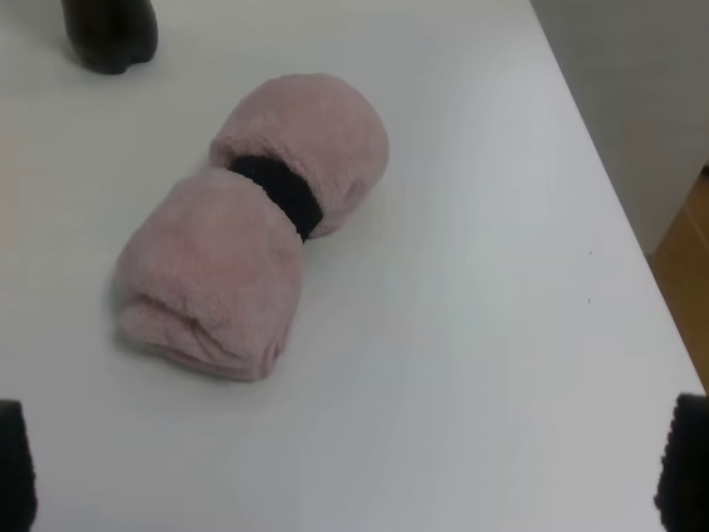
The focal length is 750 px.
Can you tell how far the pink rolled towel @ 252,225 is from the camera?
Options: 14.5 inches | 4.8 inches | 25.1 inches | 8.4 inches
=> 14.5 inches
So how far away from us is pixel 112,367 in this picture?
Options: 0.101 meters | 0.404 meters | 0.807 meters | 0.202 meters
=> 0.404 meters
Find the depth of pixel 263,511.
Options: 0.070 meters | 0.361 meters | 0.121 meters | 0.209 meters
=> 0.361 meters
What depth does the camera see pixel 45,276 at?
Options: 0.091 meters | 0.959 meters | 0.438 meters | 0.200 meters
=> 0.438 meters
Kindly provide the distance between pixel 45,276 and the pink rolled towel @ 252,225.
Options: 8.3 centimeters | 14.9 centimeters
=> 14.9 centimeters
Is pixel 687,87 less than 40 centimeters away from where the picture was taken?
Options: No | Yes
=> No
